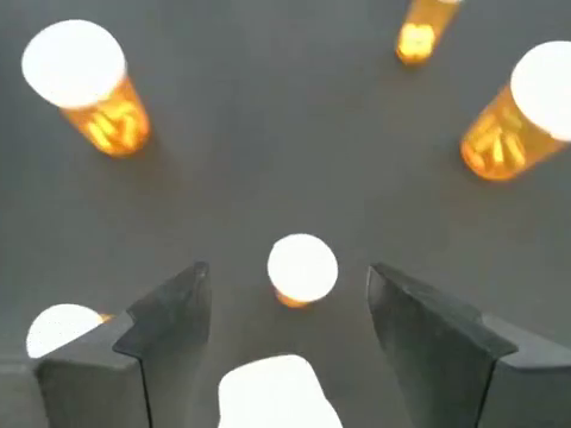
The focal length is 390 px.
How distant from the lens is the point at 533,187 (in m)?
0.244

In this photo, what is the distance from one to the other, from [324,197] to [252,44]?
0.407ft

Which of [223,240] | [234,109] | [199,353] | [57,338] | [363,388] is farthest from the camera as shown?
[234,109]

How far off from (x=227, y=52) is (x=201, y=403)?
22.3 centimetres

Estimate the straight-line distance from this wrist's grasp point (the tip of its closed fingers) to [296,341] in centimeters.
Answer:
11.0

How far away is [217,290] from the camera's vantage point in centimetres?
21.5

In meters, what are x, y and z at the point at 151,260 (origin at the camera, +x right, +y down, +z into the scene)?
(-0.078, 0.027, 0.219)

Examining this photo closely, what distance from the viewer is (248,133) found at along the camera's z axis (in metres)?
0.248

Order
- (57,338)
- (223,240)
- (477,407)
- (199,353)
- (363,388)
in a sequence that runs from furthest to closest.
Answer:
1. (223,240)
2. (363,388)
3. (57,338)
4. (199,353)
5. (477,407)

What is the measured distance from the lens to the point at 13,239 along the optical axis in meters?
0.219

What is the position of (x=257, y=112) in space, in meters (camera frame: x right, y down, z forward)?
(-0.019, -0.067, 0.253)

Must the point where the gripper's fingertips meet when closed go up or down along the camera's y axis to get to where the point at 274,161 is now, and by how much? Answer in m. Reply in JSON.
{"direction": "up", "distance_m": 0.053}

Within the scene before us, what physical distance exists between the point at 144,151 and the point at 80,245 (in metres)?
0.070

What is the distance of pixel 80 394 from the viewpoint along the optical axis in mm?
42

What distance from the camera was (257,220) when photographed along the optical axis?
0.230m

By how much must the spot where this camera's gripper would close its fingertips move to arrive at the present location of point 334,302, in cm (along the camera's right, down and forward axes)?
(2.6, 2.9, 10.7)

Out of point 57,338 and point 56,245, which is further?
point 56,245

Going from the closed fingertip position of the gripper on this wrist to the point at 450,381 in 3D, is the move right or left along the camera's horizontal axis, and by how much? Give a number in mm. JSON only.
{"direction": "right", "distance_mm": 29}

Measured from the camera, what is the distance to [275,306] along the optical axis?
21.4 cm

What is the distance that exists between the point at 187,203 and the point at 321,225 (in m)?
0.082

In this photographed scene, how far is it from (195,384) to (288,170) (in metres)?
0.134

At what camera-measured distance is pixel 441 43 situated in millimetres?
276

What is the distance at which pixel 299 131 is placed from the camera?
25.0 centimetres

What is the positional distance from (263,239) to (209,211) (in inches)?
1.45

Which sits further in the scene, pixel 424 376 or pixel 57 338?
pixel 57 338

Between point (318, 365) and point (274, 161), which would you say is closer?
point (318, 365)

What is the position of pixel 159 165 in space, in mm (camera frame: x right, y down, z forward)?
(-80, -30, 238)
